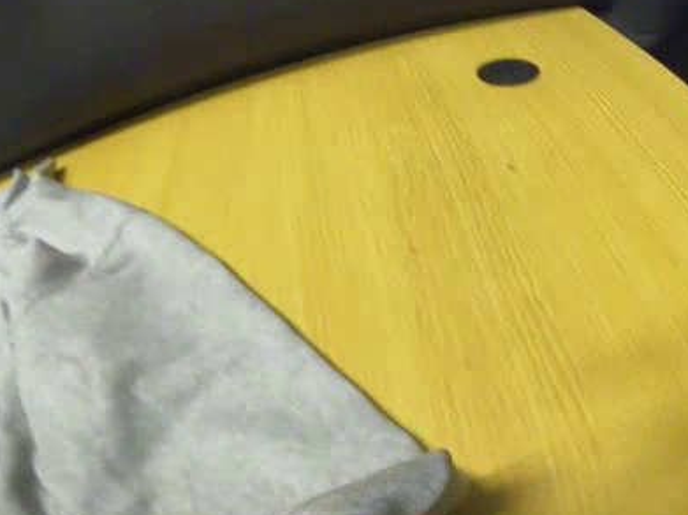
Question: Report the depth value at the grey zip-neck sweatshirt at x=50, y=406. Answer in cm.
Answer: 28.2

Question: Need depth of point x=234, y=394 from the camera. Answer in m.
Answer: 0.283

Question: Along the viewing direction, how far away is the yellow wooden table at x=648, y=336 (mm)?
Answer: 247

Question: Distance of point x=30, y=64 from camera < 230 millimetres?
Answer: no

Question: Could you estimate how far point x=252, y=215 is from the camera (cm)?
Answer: 41.1

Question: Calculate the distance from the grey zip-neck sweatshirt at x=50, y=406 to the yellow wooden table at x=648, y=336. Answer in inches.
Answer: 12.8

